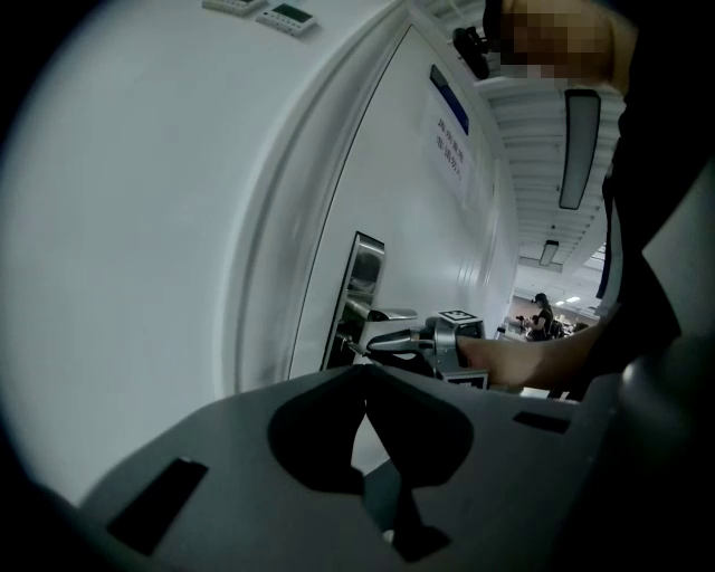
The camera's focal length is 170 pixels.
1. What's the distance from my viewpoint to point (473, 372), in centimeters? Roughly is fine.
16
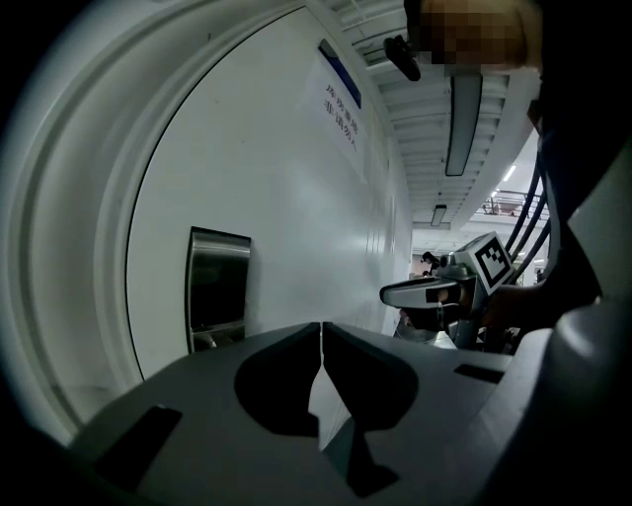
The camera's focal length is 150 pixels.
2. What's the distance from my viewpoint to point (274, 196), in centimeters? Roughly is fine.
20
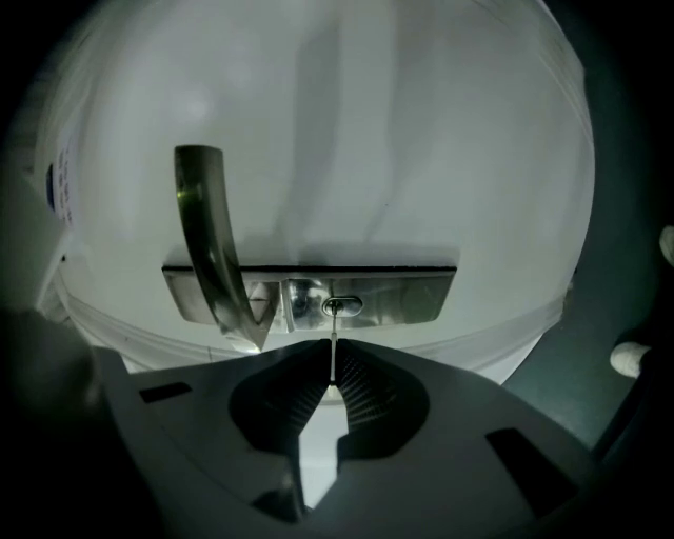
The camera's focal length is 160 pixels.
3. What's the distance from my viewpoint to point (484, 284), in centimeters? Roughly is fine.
17
